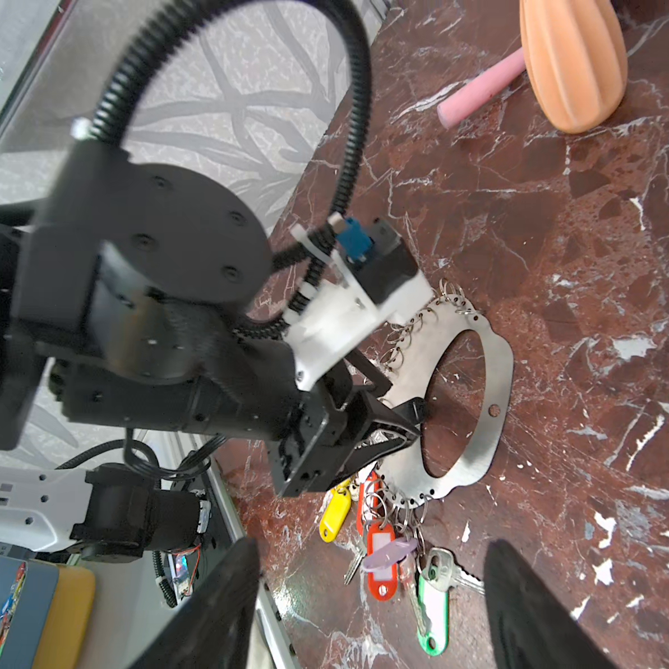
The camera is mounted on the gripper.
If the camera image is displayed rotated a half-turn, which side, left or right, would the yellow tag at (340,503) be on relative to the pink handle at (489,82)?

Right

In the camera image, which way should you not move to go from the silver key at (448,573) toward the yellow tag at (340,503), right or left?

Right

